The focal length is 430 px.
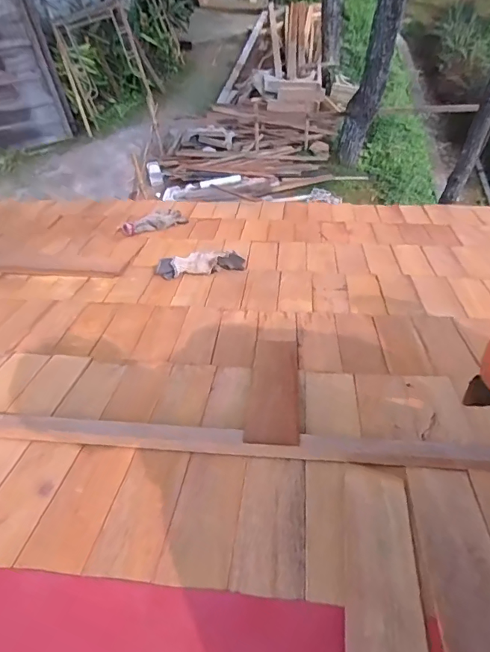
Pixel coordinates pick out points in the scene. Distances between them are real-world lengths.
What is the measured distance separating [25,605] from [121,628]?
107mm

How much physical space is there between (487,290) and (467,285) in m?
0.045

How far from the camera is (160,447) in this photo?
23.83 inches

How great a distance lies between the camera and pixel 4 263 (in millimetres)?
1113

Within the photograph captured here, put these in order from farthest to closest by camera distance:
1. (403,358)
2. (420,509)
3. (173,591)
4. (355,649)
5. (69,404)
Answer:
(403,358), (69,404), (420,509), (173,591), (355,649)

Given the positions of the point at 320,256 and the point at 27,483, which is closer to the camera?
the point at 27,483

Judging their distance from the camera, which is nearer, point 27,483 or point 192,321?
point 27,483

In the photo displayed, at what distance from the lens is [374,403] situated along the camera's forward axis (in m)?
0.688

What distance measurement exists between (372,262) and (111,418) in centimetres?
78.3

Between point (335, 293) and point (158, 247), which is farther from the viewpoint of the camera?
point (158, 247)

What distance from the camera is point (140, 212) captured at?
1.378 meters

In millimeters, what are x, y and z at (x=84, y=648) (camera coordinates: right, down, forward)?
(-153, 308, 409)

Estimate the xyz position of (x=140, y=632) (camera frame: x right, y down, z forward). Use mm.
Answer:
(-102, 300, 418)

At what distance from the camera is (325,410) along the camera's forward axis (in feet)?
2.211

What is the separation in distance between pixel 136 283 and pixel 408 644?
2.898ft

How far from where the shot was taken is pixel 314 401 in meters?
0.690

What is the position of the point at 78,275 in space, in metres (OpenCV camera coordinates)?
(-0.420, -0.127, 1.078)

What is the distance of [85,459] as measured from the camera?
60.0 centimetres

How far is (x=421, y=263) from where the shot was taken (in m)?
1.124

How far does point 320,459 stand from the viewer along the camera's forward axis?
1.920ft

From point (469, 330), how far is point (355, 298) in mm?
246

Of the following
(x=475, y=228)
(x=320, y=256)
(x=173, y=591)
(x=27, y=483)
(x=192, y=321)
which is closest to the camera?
(x=173, y=591)

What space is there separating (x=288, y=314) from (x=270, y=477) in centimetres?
43.2
